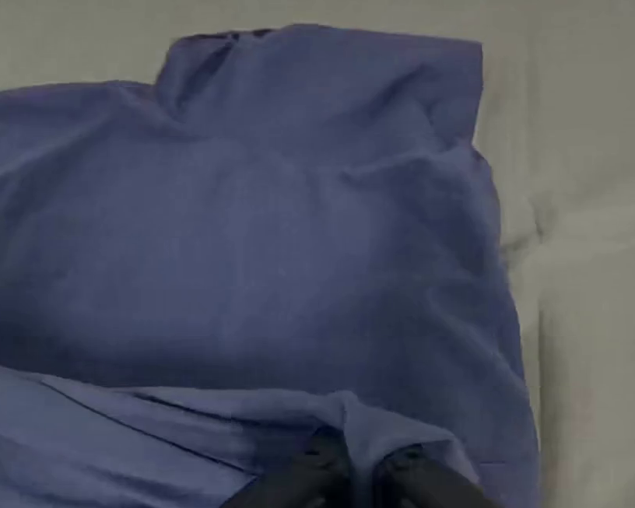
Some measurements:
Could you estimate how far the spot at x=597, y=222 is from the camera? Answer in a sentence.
The camera depth at the spot at x=597, y=222 is 19.0 centimeters.
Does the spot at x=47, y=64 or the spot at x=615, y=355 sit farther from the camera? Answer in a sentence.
From the camera's viewpoint, the farther of the spot at x=47, y=64 and the spot at x=615, y=355 is the spot at x=47, y=64.
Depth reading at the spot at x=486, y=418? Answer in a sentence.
From the lens, the spot at x=486, y=418 is about 13.7 centimeters away.
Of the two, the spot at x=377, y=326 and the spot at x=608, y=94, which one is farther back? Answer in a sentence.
Checking the spot at x=377, y=326 against the spot at x=608, y=94, the farther from the camera turns out to be the spot at x=608, y=94.
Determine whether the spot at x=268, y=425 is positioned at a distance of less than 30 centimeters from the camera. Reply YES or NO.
YES
